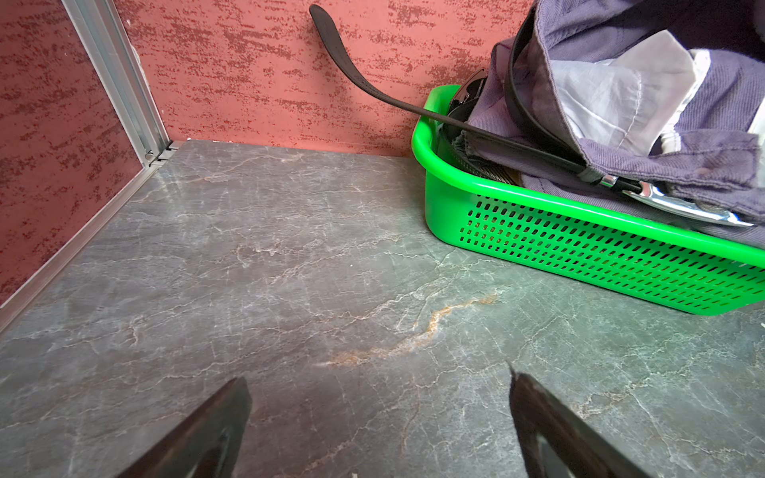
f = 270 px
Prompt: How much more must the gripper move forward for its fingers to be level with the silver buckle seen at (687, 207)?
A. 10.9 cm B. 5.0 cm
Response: A. 10.9 cm

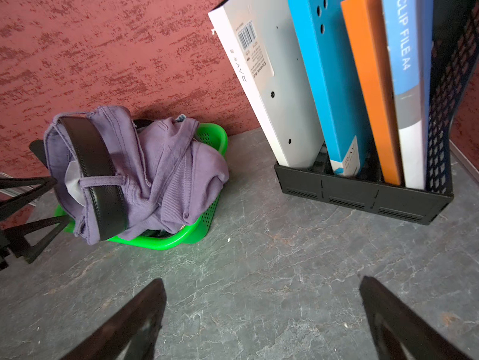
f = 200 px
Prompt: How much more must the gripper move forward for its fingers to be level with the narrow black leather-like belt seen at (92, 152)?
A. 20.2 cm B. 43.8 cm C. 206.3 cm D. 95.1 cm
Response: A. 20.2 cm

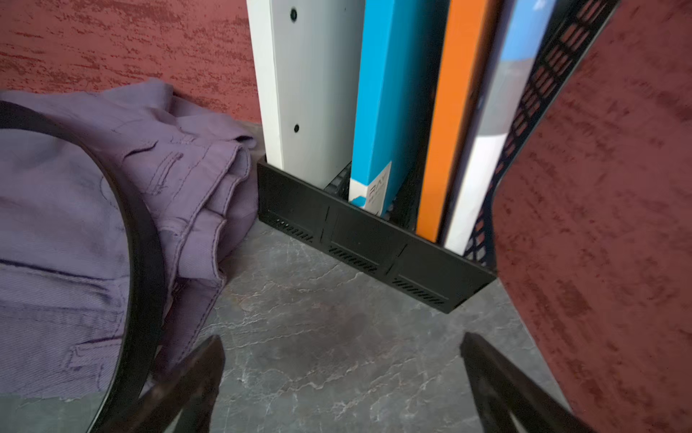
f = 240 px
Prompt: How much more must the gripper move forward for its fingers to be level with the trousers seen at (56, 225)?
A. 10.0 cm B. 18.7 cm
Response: A. 10.0 cm

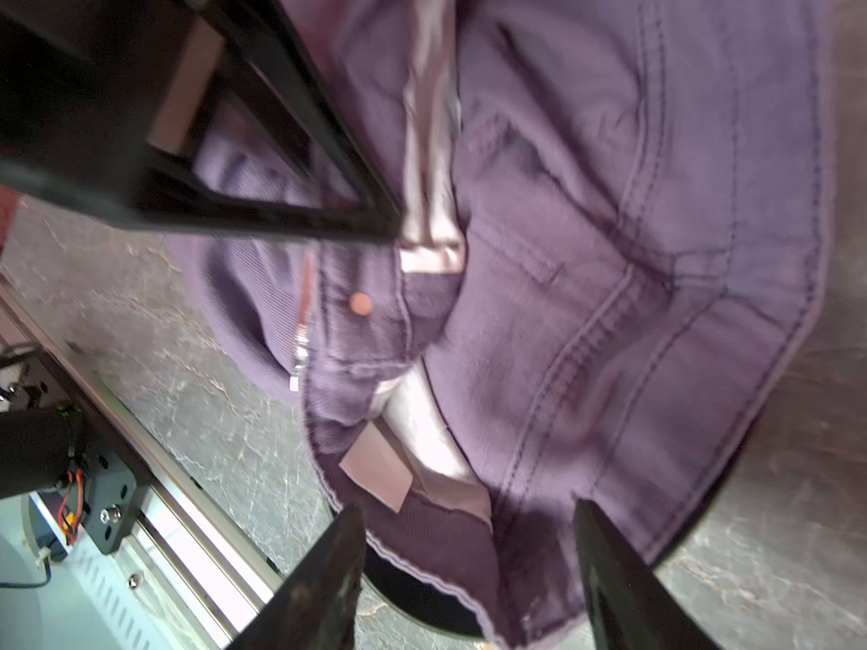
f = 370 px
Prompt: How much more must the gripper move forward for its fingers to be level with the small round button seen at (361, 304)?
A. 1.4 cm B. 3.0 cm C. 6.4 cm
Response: C. 6.4 cm

